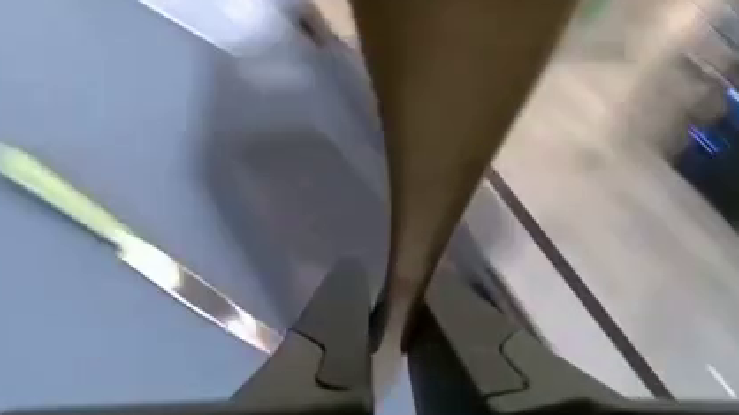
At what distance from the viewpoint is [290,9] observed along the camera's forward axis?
0.56m

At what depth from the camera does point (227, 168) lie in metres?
0.40

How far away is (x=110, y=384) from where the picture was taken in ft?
0.93

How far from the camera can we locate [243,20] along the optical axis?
51.9cm

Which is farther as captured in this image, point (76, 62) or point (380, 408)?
point (76, 62)

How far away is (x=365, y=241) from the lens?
41.5cm

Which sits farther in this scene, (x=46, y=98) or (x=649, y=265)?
(x=649, y=265)

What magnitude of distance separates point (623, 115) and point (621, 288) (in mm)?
1111

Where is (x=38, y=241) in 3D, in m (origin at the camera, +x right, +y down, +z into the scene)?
(-0.190, 0.019, 0.312)

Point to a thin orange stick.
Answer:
(442,73)

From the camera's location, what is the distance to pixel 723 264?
219.3 cm

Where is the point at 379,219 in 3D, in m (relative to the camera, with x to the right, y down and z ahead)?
(0.006, 0.009, 0.433)

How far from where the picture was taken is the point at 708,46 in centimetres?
264.6

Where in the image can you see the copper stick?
(460, 37)

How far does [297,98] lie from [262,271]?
0.612 ft

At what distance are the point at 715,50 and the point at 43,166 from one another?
115.55 inches

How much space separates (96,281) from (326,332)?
0.926ft

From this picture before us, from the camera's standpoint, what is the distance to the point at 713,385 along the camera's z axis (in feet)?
5.73

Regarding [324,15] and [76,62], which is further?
[324,15]
